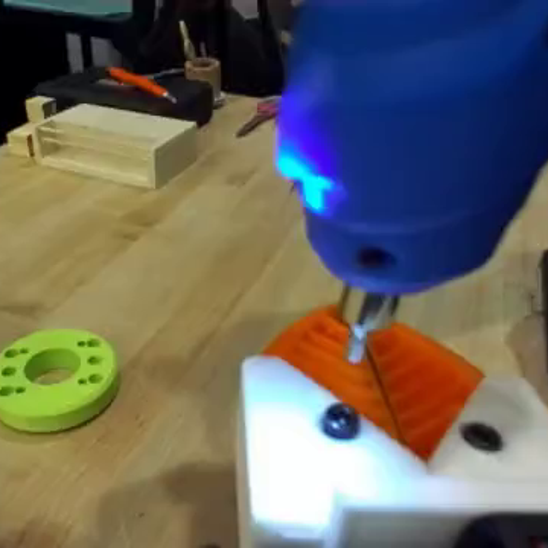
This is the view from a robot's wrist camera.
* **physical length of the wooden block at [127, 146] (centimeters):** 21.5
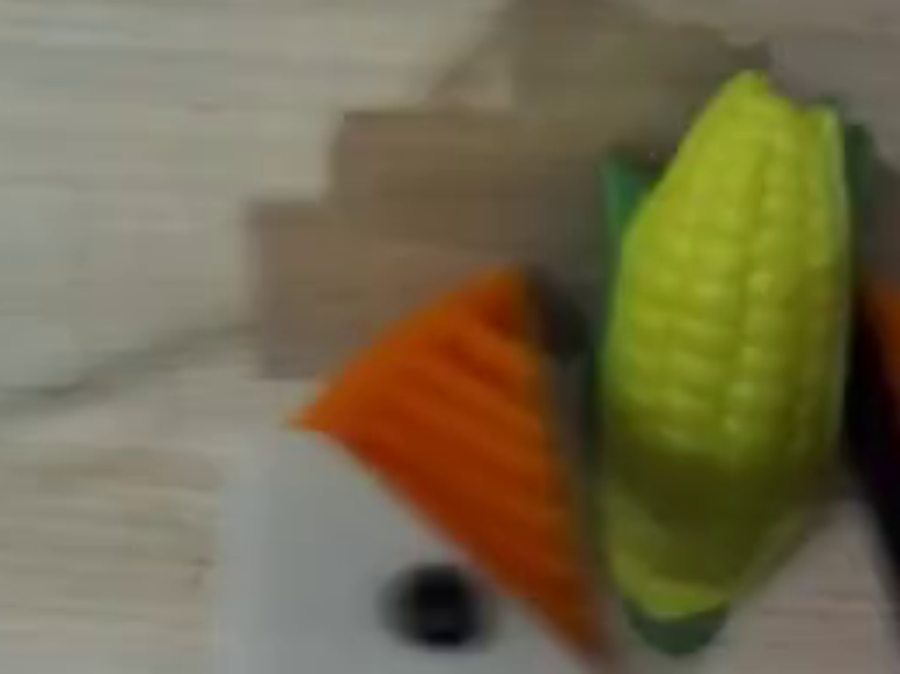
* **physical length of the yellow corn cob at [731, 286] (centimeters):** 8.8
